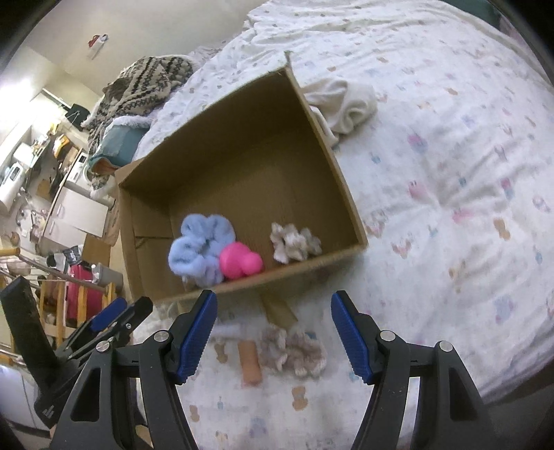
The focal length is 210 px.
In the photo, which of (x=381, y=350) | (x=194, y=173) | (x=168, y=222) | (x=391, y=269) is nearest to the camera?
(x=381, y=350)

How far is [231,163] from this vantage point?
292 millimetres

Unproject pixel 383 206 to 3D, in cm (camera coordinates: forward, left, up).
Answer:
(21.9, -12.3, 3.9)

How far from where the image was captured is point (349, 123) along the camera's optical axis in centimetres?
24.6

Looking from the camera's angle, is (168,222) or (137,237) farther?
(168,222)

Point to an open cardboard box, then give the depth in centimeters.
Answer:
(332, 163), 14.3 centimeters

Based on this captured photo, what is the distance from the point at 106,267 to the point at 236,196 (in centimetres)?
167.2

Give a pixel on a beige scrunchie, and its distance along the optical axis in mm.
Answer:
(294, 242), 214 mm

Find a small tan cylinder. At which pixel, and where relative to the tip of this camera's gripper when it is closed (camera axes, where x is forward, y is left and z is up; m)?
[250,362], offset (0.092, 0.031, -0.108)

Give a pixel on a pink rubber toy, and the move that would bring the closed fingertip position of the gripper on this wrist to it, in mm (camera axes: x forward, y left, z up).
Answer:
[241,260], offset (115, 41, 13)

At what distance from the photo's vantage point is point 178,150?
9.29 inches

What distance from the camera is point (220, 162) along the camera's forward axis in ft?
0.980

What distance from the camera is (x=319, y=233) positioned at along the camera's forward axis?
0.779ft

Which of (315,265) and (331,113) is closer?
(315,265)

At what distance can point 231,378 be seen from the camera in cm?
22.4

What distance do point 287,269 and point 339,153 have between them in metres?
0.188

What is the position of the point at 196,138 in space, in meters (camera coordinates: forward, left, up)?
(0.227, 0.097, 0.124)

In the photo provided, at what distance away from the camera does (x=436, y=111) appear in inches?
7.63

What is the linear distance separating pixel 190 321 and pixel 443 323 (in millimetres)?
202

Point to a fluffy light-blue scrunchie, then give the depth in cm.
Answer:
(199, 244), 25.0 cm

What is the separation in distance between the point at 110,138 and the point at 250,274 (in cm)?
61.9

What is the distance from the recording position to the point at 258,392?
20.1cm

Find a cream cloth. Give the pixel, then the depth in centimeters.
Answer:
(346,104), 22.4 centimeters
